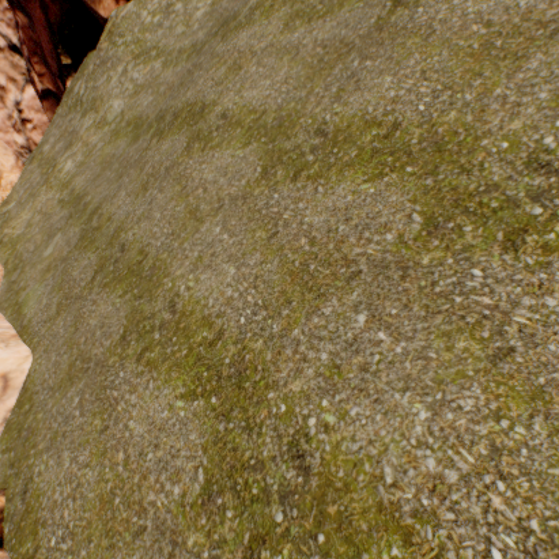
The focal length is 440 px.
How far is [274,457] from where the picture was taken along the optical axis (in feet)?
11.5

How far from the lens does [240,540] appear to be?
3201 mm

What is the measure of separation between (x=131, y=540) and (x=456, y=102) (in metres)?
5.44

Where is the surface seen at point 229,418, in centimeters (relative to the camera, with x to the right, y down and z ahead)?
(-48, 133, 401)

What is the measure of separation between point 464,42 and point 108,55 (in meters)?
19.6

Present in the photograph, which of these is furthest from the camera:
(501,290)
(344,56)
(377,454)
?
(344,56)

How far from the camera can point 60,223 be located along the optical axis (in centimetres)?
1384

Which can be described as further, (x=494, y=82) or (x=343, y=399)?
(x=494, y=82)

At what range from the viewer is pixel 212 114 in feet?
29.3

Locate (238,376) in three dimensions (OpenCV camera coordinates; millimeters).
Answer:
(-418, 980, 4272)

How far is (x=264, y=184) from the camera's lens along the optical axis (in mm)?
6250

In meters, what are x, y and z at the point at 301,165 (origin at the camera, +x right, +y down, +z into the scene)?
(0.27, -1.50, 6.00)

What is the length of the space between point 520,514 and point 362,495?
0.92 m

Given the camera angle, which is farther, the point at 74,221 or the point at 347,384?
the point at 74,221

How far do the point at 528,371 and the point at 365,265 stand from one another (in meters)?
1.70

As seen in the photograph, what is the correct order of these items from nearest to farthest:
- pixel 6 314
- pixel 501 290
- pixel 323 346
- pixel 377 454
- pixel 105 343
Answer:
pixel 377 454 → pixel 501 290 → pixel 323 346 → pixel 105 343 → pixel 6 314

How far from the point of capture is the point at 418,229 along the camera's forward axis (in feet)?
13.6

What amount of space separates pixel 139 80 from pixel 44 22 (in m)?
16.3

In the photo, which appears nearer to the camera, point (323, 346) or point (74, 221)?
point (323, 346)

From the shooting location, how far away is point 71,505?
4463 mm

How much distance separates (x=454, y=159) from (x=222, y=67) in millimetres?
7382

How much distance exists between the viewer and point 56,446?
17.8ft

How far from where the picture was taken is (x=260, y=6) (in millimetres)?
10731
